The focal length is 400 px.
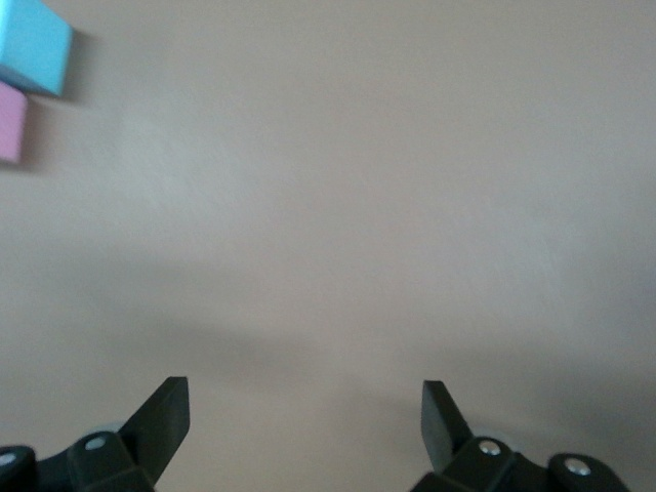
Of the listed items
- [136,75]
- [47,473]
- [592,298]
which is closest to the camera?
[47,473]

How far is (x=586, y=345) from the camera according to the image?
12.20 inches

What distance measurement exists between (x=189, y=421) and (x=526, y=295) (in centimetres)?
26.7

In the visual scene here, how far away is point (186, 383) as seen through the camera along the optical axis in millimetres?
151

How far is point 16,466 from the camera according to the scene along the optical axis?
9.4 centimetres

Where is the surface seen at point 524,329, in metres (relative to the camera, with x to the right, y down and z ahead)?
(0.153, 0.063, 0.314)

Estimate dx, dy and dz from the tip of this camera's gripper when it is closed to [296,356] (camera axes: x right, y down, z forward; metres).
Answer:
(-0.018, 0.024, 0.161)

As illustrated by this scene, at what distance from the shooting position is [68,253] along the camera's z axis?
0.340m

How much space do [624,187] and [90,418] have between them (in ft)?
1.568

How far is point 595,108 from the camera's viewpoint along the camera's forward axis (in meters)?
0.314

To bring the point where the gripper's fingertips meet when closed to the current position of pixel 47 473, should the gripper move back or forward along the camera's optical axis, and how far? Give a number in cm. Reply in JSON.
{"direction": "back", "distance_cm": 6.5}

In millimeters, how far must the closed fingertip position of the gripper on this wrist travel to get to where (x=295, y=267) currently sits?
171

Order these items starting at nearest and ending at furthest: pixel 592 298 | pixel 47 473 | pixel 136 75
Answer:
pixel 47 473 < pixel 592 298 < pixel 136 75

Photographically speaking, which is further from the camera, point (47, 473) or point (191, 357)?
point (191, 357)

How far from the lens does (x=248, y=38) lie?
1.096 ft

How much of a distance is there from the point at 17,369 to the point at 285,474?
247mm

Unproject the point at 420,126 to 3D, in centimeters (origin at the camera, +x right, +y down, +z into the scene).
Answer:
(7.3, -10.1, 32.3)

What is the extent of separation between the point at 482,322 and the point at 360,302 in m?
0.098

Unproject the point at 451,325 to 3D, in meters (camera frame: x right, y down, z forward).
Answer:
(0.096, 0.060, 0.317)

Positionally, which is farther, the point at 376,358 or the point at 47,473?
the point at 376,358

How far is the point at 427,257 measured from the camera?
1.050ft

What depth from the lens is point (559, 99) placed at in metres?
0.316

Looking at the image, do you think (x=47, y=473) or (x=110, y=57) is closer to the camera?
(x=47, y=473)

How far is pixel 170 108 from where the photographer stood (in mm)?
337

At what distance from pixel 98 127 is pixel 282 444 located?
0.311m

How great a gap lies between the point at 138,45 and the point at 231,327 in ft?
0.839

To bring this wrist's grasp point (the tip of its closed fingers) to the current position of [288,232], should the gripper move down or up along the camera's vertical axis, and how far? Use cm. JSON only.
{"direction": "up", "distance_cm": 7.7}
